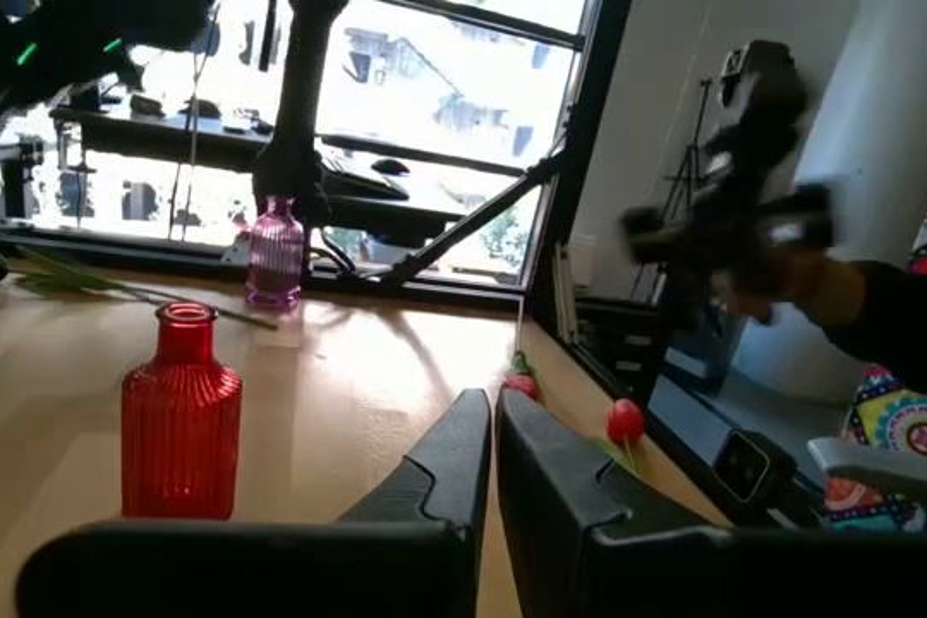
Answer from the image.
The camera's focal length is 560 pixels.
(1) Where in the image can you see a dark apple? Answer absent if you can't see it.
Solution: absent
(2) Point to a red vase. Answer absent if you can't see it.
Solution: (x=182, y=412)
